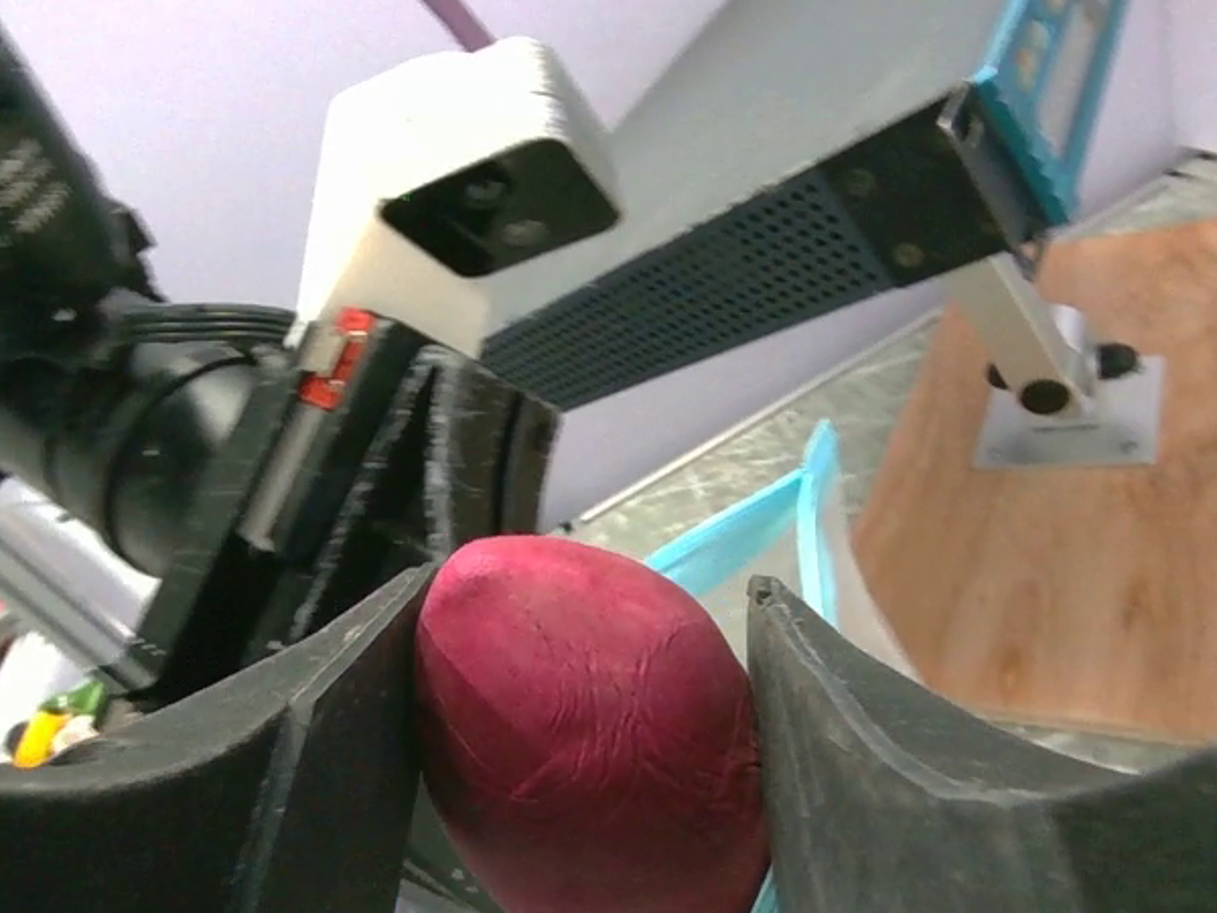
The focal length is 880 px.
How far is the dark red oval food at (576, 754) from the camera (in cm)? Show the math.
Physical size ~ 4.8 cm
Endpoints: (422, 754), (759, 754)
Size in the image = 759 - 422 = 337 px
Depth = focal length * physical size / size in the image = 880 * 4.8 / 337 = 12.5 cm
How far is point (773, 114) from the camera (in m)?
0.28
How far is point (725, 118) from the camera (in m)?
0.33
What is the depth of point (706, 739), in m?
0.12
